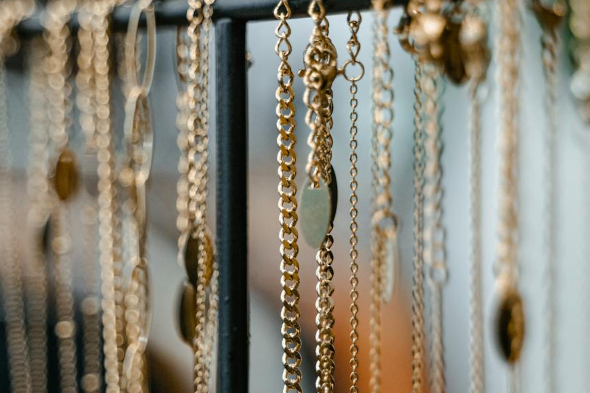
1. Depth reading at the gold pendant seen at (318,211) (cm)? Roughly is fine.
32
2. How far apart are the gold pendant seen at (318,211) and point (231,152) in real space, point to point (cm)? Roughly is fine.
3
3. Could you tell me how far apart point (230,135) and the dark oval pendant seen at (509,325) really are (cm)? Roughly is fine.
8
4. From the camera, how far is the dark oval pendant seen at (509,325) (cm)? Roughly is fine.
30
